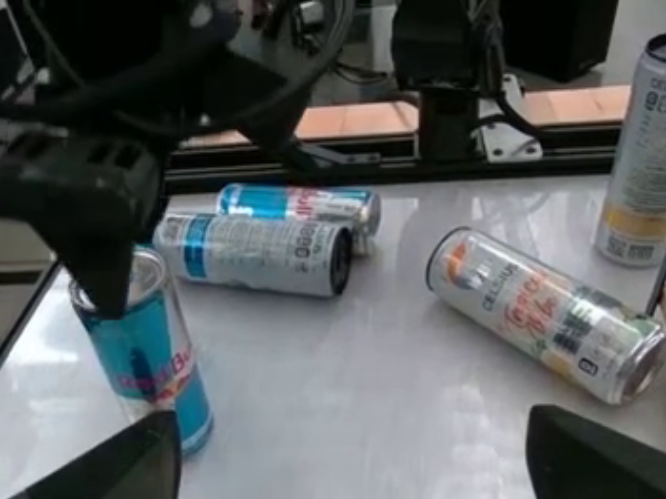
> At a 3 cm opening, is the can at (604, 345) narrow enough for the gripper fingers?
nope
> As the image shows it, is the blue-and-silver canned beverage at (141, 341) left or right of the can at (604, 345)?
left
